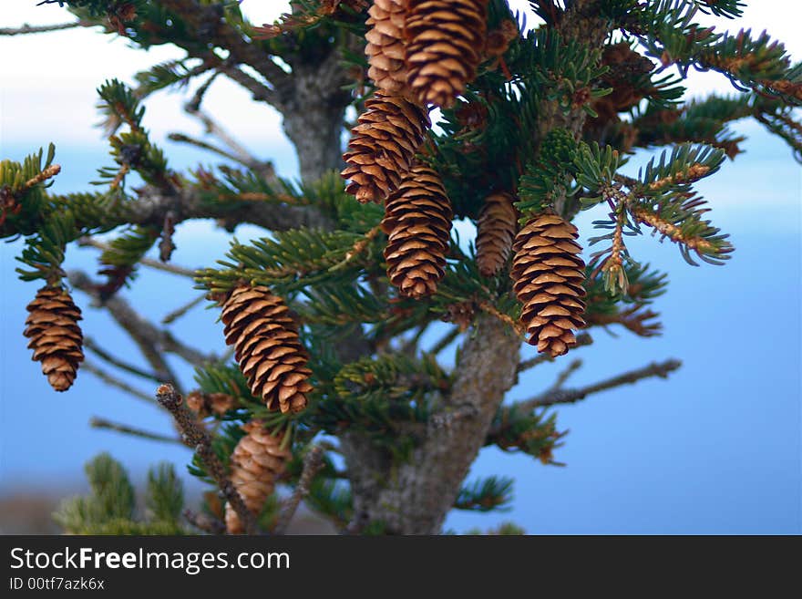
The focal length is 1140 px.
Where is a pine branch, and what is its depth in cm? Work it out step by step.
Location: (596, 387)
Endpoints: (510, 408), (680, 363)
Span in pixels = √((680 - 510)² + (408 - 363)²) = 176 px
True span ≈ 8.2 cm
Distance = focal length × true span / span in pixels = 1140 × 8.2 / 176 = 53.1 cm
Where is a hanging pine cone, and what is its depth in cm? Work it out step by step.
Location: (549, 283)
Endpoints: (545, 215), (554, 356)
Span in pixels = √((554 - 545)² + (356 - 215)²) = 141 px
True span ≈ 4.4 cm
Distance = focal length × true span / span in pixels = 1140 × 4.4 / 141 = 35.6 cm
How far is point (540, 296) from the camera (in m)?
0.349
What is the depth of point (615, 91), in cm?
39.4
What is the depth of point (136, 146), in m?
0.438
